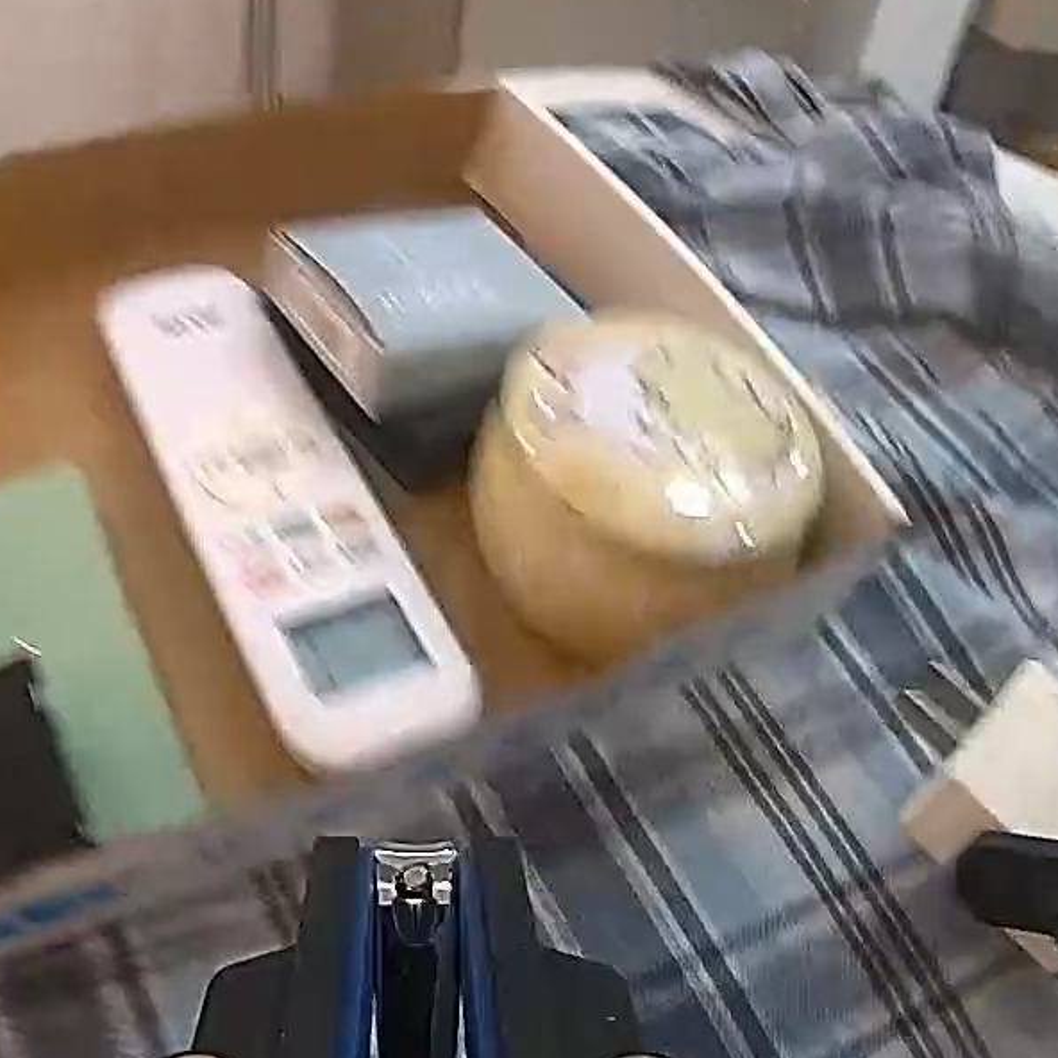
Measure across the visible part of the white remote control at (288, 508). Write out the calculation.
Actual size ≈ 4.1 cm
Opposite edges: (196, 558), (360, 471)
Apparent size = √((360 − 196)² + (558 − 471)²) = 186 px
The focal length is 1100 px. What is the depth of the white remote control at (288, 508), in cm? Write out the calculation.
Distance = focal length × actual size ÷ apparent size = 1100 × 4.1 ÷ 186 = 24.2 cm
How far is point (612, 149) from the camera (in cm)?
37.7
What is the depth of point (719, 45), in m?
1.377
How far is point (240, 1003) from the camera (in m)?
0.093
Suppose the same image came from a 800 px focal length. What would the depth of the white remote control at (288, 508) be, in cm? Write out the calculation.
Distance = focal length × actual size ÷ apparent size = 800 × 4.1 ÷ 186 = 17.6 cm
